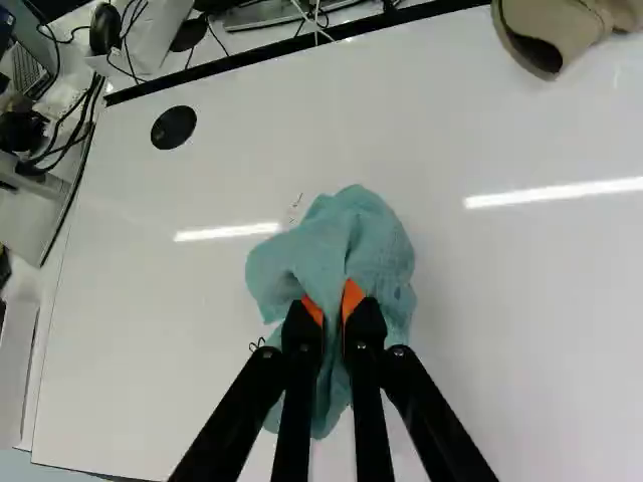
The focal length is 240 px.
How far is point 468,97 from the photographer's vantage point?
1.025ft

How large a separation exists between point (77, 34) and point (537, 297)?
1111 millimetres

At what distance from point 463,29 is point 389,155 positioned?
232 millimetres

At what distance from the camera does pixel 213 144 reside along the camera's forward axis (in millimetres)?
381

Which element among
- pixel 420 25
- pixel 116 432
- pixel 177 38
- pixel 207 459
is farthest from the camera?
pixel 177 38

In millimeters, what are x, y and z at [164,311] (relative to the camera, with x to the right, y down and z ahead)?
(-222, 84, 319)

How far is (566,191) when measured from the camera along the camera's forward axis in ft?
0.851

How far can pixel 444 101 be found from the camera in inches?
12.51

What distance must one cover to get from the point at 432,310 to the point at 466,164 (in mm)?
182

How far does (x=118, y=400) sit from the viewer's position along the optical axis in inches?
11.75

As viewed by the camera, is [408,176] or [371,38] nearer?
[408,176]

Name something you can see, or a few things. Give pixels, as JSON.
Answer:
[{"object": "bunched towel", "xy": [346, 235]}]

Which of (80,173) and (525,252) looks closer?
(525,252)

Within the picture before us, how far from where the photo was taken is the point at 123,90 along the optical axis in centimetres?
46.5

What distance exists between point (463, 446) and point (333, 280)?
0.291 feet

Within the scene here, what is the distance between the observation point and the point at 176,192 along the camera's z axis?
0.371 m

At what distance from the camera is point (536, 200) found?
26.3 cm

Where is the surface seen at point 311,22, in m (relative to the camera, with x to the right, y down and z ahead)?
(-0.029, -0.371, 0.387)
